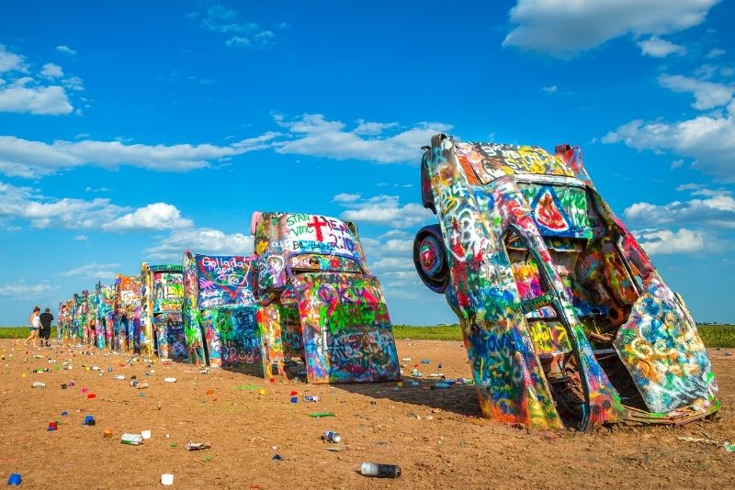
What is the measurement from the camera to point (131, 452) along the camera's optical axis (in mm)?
6207

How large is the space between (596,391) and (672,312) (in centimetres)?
163

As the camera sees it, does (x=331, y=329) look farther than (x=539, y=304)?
Yes

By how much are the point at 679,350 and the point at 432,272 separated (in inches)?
121

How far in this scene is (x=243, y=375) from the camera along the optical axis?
13.6m

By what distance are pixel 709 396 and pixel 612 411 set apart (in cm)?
139

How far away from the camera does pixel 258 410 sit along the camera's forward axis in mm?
8703

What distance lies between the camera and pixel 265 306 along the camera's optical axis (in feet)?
41.1

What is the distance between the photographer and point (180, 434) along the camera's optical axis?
23.3ft

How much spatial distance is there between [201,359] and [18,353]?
34.1 ft

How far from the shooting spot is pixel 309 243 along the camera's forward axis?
1255 cm

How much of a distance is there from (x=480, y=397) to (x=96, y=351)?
22.2 m

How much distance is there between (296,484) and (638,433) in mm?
3679

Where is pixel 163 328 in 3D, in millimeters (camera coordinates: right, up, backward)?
(-6667, -2754, -20359)

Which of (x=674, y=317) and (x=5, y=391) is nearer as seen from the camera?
(x=674, y=317)

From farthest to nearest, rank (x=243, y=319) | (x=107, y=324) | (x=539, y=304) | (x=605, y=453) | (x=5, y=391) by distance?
(x=107, y=324) > (x=243, y=319) > (x=5, y=391) > (x=539, y=304) > (x=605, y=453)

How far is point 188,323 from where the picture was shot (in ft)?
55.5

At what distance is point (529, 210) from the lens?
25.5 ft

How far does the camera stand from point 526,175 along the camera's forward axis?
8.45m

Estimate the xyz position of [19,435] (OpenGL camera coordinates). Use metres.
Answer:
(-3.98, -2.18, -7.12)

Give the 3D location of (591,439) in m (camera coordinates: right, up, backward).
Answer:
(2.26, -1.97, -6.29)

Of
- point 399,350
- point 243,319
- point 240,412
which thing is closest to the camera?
point 240,412

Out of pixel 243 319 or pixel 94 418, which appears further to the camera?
pixel 243 319
